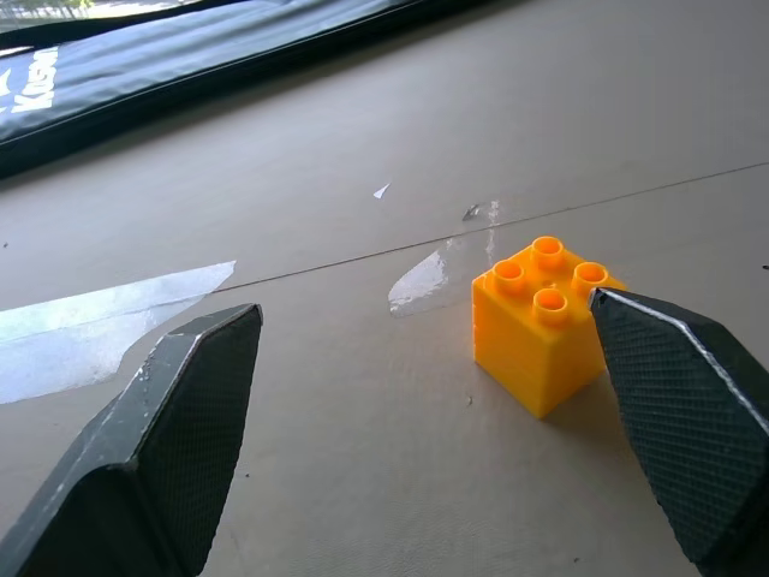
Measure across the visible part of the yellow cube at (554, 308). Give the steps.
Physical size ≈ 4.8 cm
Edge pixels: (490, 373), (599, 264)
Apparent size = √((599 - 490)² + (373 - 264)²) = 154 px
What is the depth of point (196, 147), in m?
0.33
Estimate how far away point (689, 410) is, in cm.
7.0
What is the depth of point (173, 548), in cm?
6.4
